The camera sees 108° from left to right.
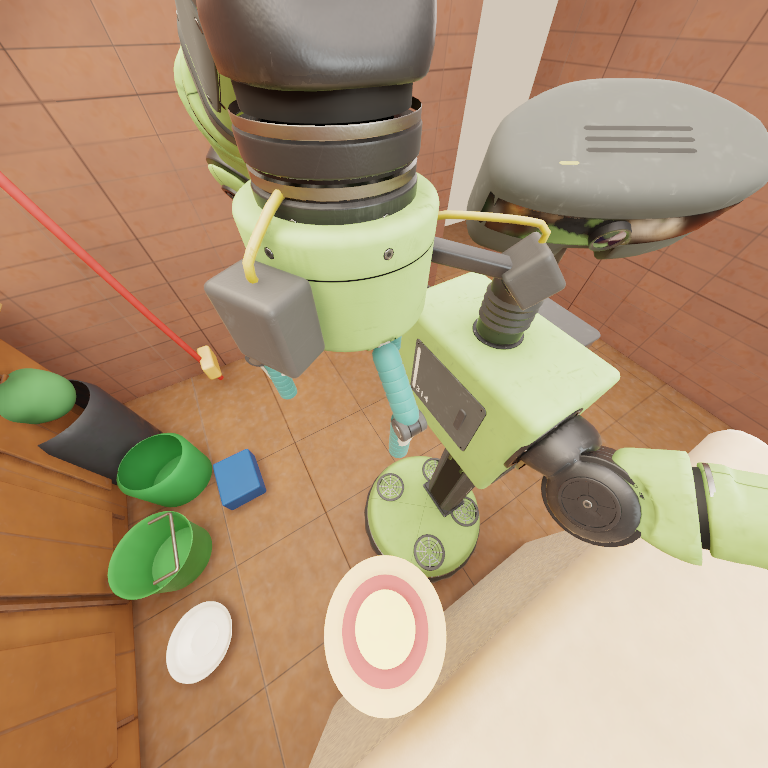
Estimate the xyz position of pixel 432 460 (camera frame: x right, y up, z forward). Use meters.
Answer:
(0.255, -0.403, 1.461)

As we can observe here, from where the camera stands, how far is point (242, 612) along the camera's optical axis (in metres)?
1.274

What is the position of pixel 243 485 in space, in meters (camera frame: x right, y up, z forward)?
(-0.756, -0.546, 1.493)

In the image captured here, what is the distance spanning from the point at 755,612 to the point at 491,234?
656 millimetres

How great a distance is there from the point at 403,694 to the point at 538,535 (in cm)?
146.0

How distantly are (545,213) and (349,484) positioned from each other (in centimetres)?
162.4

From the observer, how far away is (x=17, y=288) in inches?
50.20

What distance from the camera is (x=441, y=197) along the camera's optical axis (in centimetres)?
209.8

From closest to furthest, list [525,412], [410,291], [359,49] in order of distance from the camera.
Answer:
1. [359,49]
2. [410,291]
3. [525,412]

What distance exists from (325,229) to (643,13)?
8.959 feet

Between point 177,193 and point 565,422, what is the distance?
183.7 cm

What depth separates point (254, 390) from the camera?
200.6 centimetres

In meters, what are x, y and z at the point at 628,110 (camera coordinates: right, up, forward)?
(0.154, 0.173, 0.175)

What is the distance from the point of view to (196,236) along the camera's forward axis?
1486 millimetres

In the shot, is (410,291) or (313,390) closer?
(410,291)

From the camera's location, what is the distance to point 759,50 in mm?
1239

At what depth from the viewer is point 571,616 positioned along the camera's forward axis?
396 mm

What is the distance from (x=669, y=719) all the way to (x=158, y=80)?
7.010 ft

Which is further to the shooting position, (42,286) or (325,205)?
(42,286)

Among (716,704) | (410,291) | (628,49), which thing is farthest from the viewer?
(628,49)

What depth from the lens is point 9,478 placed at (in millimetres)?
1028

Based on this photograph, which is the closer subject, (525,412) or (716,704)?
(525,412)

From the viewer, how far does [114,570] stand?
118.2 centimetres
